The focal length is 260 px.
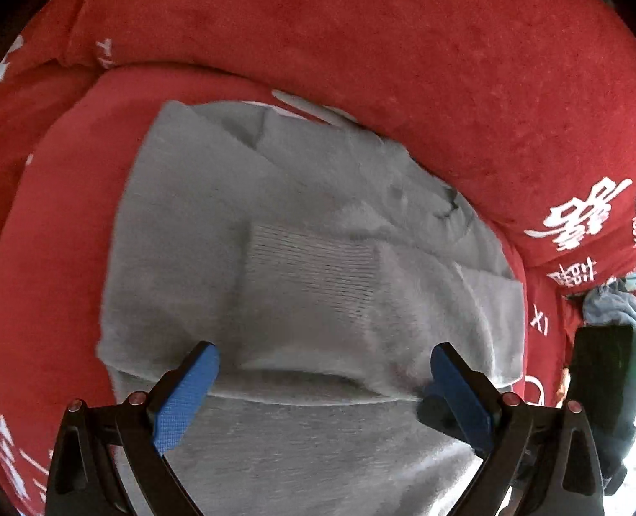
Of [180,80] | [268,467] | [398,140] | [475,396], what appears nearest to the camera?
[475,396]

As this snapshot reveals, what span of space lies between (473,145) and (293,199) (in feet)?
0.583

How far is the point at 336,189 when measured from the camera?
167 mm

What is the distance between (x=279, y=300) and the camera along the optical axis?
127mm

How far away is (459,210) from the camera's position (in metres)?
0.239

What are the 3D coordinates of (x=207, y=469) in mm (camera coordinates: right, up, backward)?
(-53, -99, -84)

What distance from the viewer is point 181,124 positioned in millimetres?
122

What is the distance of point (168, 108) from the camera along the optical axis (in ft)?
0.388

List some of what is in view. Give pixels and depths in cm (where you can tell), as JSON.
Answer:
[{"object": "small grey sweater", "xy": [222, 234], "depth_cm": 12.4}, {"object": "red sofa seat", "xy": [54, 202]}, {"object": "ribbed cuff", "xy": [314, 272], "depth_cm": 13.7}]

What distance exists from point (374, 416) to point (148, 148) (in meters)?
0.201

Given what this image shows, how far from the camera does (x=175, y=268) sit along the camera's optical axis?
10.9 cm

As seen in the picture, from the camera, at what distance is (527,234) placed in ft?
1.046

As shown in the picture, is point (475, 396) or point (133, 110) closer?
point (475, 396)

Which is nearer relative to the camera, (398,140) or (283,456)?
(283,456)

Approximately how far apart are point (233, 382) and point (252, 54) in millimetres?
224

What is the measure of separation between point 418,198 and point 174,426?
22.6 cm

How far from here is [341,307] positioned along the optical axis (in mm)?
136

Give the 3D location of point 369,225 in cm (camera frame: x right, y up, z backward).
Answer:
(3.4, 2.2, -16.8)
